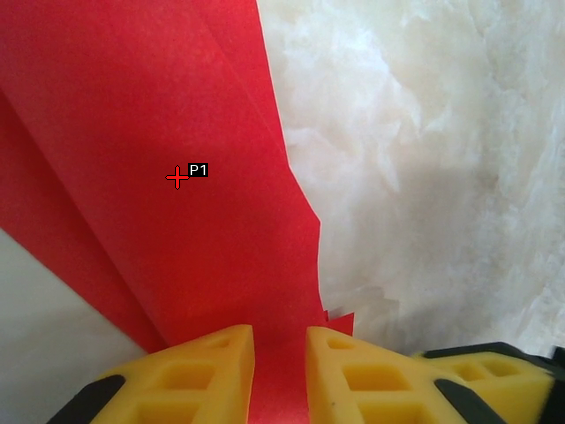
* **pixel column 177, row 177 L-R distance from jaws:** left: 23 mm
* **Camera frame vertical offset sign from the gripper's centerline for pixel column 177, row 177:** up
